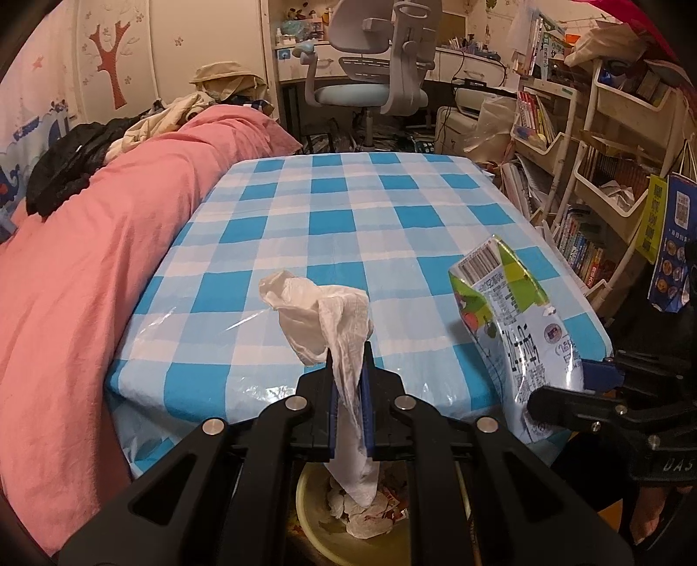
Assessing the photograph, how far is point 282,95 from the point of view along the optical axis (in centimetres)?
111.6

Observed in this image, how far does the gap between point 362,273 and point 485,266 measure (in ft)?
0.415

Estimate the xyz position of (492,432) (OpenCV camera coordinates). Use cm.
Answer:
(4.1, 4.2, 5.9)

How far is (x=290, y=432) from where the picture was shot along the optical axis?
0.225 ft

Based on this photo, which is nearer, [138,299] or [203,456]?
[203,456]

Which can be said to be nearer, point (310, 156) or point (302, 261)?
point (302, 261)

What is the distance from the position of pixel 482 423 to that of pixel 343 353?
0.056 m

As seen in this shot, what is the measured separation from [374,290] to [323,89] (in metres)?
0.862

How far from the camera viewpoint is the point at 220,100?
2.911ft

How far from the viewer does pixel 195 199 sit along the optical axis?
0.365 meters

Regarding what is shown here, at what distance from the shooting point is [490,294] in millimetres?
147

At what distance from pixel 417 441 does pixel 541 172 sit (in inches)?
44.56

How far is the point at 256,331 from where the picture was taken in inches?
8.22

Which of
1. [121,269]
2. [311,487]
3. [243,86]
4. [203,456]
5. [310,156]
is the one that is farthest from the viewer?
[243,86]

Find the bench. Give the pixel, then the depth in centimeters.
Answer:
[349,209], 34.8 centimeters

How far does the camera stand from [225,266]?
269 mm

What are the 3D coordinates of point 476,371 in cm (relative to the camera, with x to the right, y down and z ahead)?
(9.6, 6.6, 17.4)

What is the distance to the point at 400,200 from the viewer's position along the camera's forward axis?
14.28 inches

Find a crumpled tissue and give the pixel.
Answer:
[335,317]
